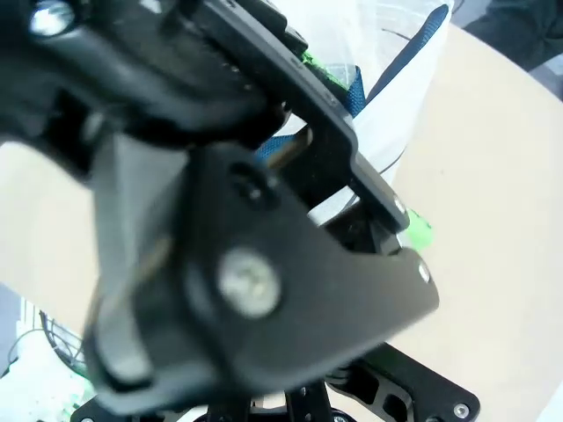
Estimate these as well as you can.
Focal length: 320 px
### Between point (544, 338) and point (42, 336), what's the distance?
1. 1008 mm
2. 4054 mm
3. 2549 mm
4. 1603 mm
1

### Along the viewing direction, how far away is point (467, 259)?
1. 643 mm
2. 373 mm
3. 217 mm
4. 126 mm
2

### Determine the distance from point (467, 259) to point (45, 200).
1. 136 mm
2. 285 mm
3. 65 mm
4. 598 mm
4

